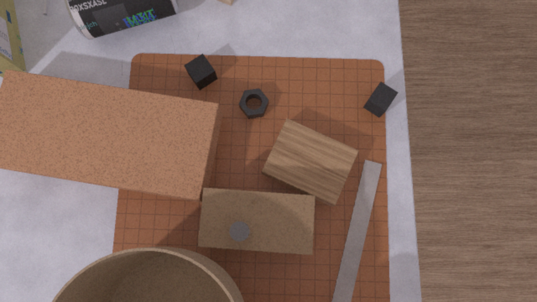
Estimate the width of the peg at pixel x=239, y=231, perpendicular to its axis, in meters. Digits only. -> 0.020
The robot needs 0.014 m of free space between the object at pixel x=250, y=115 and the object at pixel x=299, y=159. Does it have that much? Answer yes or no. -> yes
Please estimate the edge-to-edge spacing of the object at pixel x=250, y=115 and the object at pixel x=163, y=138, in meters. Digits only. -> 0.022
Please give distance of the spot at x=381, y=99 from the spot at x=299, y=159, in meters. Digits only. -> 0.121
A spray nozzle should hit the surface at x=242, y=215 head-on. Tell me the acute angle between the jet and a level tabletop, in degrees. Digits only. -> 90
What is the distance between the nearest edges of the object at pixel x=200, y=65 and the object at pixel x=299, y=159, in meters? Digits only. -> 0.104
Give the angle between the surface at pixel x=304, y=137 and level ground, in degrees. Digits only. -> 0
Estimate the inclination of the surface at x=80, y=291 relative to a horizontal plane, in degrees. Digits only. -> 88
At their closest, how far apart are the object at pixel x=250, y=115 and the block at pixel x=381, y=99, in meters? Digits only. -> 0.118
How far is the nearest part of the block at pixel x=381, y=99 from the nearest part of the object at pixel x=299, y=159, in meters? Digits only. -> 0.056
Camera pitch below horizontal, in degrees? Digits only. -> 79
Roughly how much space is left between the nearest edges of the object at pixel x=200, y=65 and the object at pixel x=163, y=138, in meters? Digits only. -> 0.026
